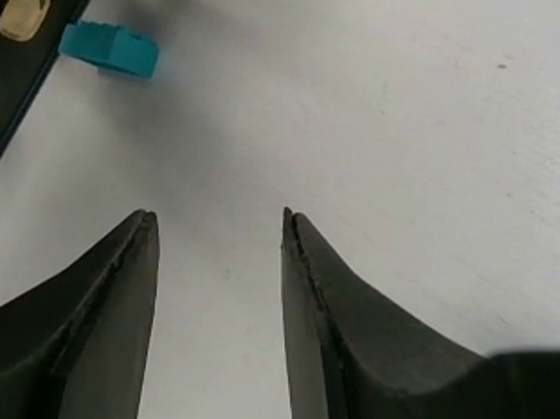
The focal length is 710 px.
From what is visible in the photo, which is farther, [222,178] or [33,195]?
[33,195]

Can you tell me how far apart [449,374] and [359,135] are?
9.60 inches

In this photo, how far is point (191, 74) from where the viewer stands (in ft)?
1.30

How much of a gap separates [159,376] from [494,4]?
23.8cm

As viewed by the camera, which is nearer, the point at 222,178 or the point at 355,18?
the point at 355,18

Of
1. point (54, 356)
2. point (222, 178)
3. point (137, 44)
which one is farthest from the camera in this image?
point (137, 44)

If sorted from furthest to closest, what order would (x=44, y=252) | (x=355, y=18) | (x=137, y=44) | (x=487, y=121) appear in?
(x=44, y=252) → (x=137, y=44) → (x=355, y=18) → (x=487, y=121)

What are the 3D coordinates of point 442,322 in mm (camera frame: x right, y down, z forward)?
(60, 41, 268)

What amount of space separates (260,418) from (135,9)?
0.27 m

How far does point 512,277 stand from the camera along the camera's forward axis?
253mm

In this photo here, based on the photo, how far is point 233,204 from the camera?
1.156 ft

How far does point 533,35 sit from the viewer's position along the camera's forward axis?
0.865 ft

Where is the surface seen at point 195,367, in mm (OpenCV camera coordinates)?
(-41, 76, 347)

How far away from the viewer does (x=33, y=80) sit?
19.82 inches

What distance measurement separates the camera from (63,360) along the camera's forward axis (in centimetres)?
7.7

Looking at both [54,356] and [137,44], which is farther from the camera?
[137,44]

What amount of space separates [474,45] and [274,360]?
158mm

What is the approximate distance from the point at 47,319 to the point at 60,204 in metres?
0.39

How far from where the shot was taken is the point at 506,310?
0.25m

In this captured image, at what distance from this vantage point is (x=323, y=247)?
120 millimetres

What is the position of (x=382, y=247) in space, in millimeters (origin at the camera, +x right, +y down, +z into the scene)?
(41, 15, 290)

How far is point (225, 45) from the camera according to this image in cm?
38.1

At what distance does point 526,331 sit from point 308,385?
0.17 m
